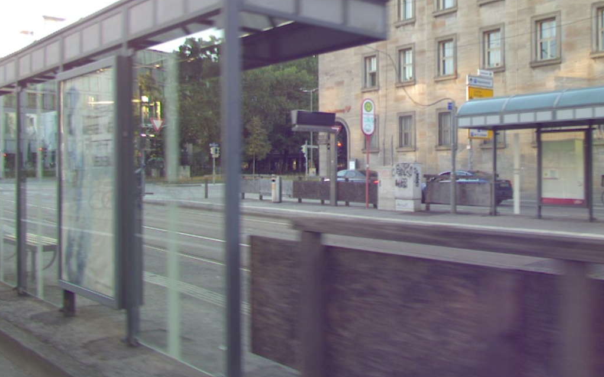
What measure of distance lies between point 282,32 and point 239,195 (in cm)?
229

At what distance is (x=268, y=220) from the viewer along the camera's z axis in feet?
59.6

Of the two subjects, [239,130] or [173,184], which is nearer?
[239,130]

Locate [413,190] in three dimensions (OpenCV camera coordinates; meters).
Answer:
(3.36, 0.06, 17.45)

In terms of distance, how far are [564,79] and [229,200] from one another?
92.7 ft

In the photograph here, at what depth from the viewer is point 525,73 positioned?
29523 mm

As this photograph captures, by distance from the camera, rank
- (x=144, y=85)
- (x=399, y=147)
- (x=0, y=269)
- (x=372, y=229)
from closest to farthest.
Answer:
(x=144, y=85), (x=0, y=269), (x=372, y=229), (x=399, y=147)

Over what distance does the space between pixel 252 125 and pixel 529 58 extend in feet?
95.5

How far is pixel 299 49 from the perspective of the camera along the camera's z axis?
5115 mm

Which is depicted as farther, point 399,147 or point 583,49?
point 399,147

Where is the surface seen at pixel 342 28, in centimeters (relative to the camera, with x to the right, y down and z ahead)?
(33, -126, 471)

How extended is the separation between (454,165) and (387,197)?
2769mm

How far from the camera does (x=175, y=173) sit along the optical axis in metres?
4.00

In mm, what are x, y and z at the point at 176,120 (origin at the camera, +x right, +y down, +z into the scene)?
(-816, -437, 4013)

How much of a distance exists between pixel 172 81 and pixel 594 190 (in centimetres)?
1190

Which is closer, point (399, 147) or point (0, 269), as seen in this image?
point (0, 269)

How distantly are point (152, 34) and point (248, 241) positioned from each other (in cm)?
882

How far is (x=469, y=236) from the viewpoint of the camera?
12.1 meters

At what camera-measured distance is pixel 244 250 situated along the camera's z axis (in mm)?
11387

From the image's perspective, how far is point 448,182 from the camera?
1687cm

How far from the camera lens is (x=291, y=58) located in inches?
204

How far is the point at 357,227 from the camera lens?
14.9m

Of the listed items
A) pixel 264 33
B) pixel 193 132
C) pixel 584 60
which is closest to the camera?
pixel 193 132
